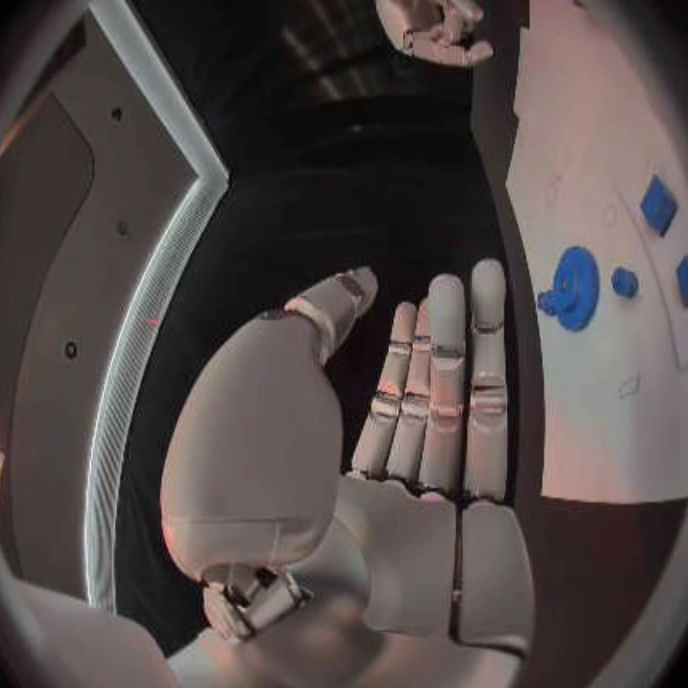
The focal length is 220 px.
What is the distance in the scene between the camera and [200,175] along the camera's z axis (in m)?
1.252

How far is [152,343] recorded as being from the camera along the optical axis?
3.480ft

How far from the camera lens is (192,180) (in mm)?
1214

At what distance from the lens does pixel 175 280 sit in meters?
1.180

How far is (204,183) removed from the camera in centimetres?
129.5

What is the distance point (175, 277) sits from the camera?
1.178 metres

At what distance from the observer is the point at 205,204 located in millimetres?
1330

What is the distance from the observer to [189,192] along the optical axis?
1.221 meters
